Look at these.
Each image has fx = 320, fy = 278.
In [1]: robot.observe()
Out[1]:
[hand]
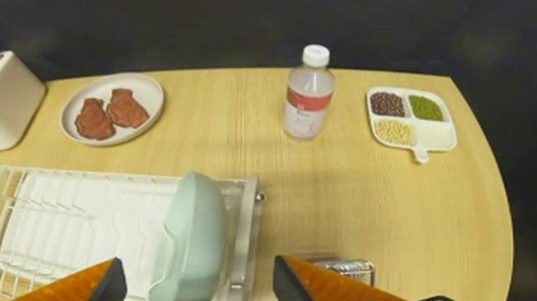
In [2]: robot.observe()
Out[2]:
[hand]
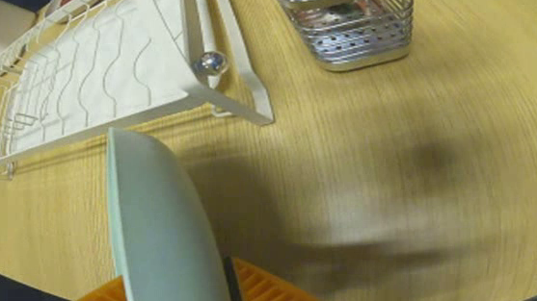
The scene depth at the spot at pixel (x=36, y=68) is 0.418 meters.
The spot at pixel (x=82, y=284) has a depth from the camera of 0.269 meters.
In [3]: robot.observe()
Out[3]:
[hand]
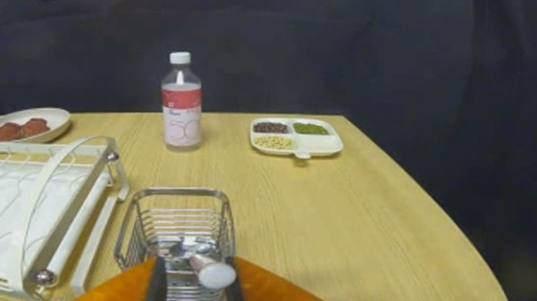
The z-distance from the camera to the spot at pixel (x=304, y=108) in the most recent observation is 0.749 meters.
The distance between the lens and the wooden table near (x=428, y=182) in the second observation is 0.199 meters.
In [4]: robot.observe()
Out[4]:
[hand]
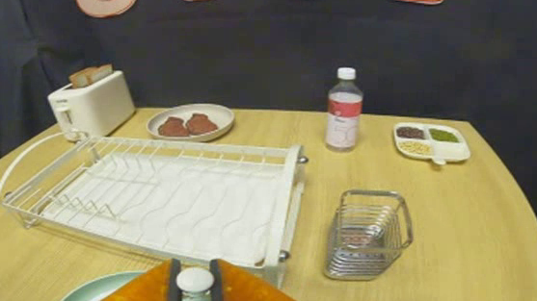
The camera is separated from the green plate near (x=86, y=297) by 0.279 meters.
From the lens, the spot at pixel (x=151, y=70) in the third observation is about 0.658 meters away.
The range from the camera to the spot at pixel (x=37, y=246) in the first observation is 0.370 meters.
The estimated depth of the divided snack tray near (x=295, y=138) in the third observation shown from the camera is 0.545 meters.
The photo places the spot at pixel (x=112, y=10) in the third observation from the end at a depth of 0.369 meters.
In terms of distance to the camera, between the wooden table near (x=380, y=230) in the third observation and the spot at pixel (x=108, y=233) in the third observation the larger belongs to the wooden table near (x=380, y=230) in the third observation.
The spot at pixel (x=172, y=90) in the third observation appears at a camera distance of 0.437 meters.
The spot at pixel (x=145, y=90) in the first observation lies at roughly 0.551 meters from the camera.
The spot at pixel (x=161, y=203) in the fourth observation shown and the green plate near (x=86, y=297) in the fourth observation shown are 0.225 meters apart.
